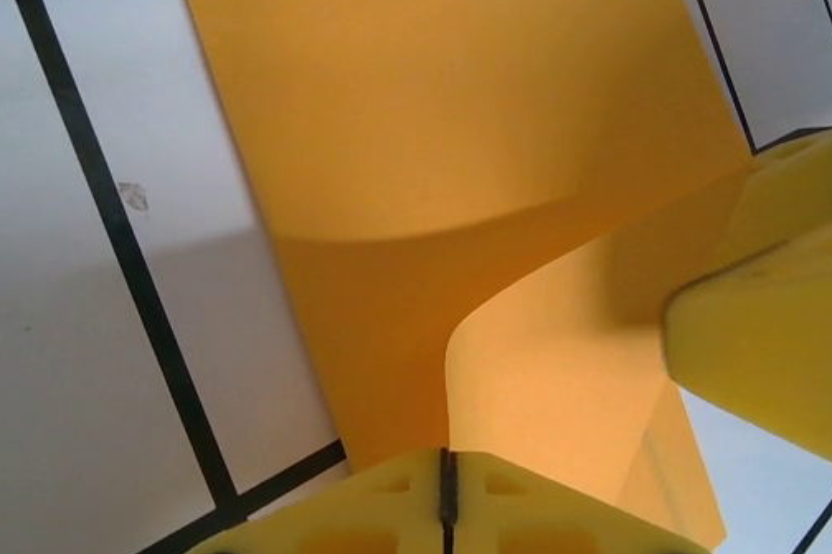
How far left or right, up or down, and forward or back must the fingertips move to reach the thin orange-yellow paper sheet at (463, 73)? [centimetres] Don't use digits.
Answer:
Right zero centimetres, up four centimetres, forward nine centimetres.
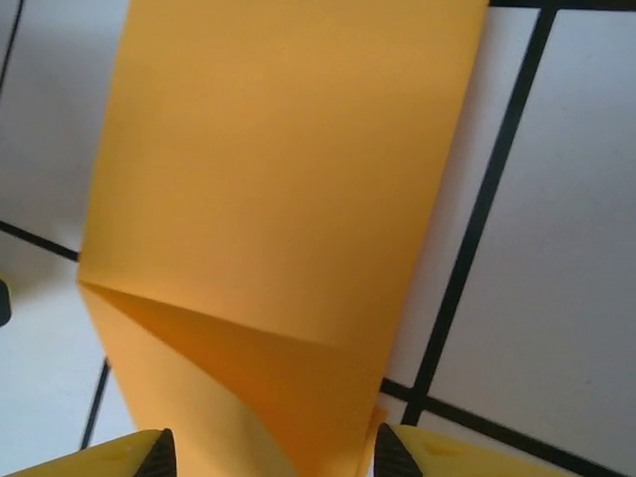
How far left or right, up or down, and forward or back must the fingertips move to reach the thin orange-yellow paper sheet at (280, 125)? [centimetres] Don't use digits.
Answer:
Right zero centimetres, up five centimetres, forward seven centimetres.
